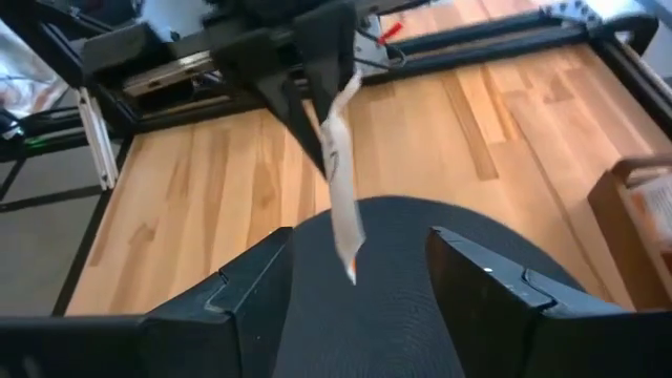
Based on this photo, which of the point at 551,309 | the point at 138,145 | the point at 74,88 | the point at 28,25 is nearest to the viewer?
the point at 551,309

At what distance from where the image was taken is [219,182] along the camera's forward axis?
482mm

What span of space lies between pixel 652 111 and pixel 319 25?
1.451 ft

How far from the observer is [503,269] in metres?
0.076

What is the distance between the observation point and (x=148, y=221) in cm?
47.0

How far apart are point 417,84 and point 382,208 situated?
22.0 cm

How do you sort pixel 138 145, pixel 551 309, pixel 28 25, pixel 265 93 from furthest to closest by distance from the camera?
pixel 138 145 > pixel 28 25 > pixel 265 93 > pixel 551 309

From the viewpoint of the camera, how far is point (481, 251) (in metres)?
0.087

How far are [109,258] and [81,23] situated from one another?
0.303 m

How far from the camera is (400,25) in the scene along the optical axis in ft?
1.899

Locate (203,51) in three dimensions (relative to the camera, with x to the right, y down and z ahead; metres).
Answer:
(-0.066, -0.067, 0.169)

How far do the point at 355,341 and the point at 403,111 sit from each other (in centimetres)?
30.9

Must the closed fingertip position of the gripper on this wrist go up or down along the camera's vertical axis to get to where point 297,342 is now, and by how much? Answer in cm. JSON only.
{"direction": "down", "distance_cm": 13.4}

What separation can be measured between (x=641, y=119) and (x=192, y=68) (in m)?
0.485

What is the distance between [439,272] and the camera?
96mm

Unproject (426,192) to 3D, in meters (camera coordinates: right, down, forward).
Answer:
(0.107, 0.006, 0.403)

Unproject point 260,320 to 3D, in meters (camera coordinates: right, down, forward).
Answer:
(-0.016, 0.028, 0.071)

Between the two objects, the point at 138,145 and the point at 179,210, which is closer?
the point at 179,210

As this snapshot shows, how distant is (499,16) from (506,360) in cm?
61.9

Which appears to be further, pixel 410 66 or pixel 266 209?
pixel 410 66

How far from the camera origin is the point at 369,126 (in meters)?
0.481

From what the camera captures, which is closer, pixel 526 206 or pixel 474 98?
pixel 526 206

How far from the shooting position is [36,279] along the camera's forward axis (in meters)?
0.451

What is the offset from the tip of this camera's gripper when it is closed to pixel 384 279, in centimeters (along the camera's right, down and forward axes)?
(4.0, 7.7, 24.3)

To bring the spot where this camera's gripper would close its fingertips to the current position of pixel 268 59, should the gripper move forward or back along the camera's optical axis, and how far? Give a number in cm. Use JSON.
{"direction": "forward", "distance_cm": 4.8}

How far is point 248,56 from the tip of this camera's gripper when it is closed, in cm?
10.4

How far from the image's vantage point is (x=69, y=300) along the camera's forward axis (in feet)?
1.382
